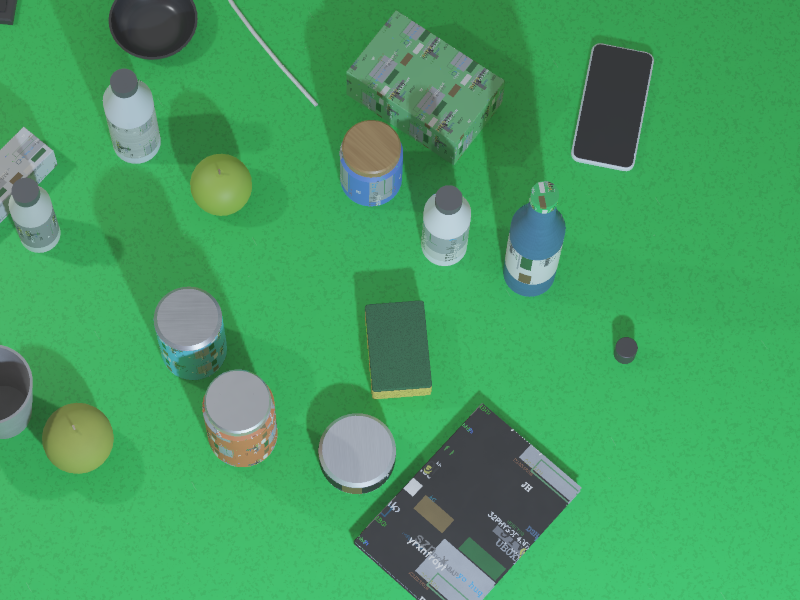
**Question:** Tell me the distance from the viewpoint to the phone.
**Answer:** The camera is 2.7 metres from the phone.

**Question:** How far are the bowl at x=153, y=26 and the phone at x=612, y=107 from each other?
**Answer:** About 0.6 metres apart.

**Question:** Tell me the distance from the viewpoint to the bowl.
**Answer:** 2.7 metres.

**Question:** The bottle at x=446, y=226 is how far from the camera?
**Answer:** It's 2.5 metres away.

